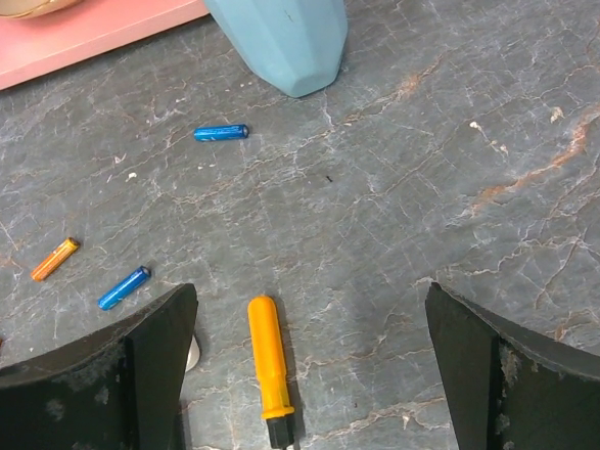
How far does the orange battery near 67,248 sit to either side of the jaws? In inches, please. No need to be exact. Around 8 in left.
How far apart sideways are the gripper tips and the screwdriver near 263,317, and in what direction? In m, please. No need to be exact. 0.03 m left, more or less.
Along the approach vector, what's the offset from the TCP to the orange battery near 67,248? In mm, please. Looks like 120 mm.
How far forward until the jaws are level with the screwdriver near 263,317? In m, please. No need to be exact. Roughly 0.04 m.
